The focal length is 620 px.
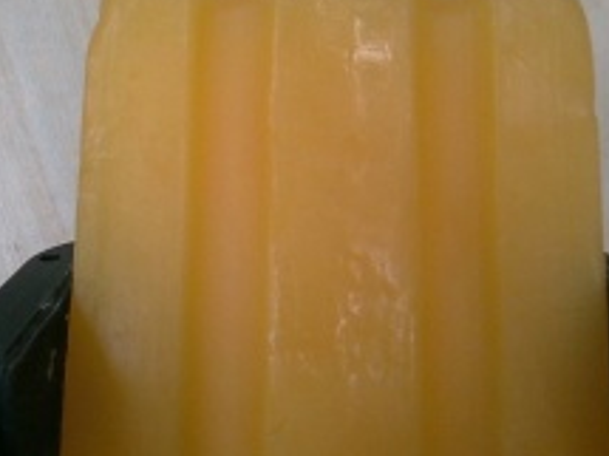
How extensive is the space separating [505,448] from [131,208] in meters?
0.05

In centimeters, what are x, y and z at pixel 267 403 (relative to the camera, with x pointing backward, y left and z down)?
(-7.2, 0.4, 2.1)

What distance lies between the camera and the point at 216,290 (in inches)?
2.97

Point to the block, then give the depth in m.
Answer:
(338, 301), 0.074 m

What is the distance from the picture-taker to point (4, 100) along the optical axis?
5.69 inches

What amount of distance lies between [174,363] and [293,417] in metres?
0.02

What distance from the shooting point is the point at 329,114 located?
0.08 m

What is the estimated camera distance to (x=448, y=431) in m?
0.08

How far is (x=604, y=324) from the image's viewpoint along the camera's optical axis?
3.15 inches

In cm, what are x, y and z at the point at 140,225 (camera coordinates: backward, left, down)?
(-7.5, 2.0, 0.0)

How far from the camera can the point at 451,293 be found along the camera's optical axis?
78mm

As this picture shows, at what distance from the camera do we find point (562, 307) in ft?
0.26

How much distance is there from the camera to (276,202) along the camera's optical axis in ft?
0.25

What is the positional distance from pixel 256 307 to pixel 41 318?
0.083 ft

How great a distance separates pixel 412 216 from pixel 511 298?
0.02 metres
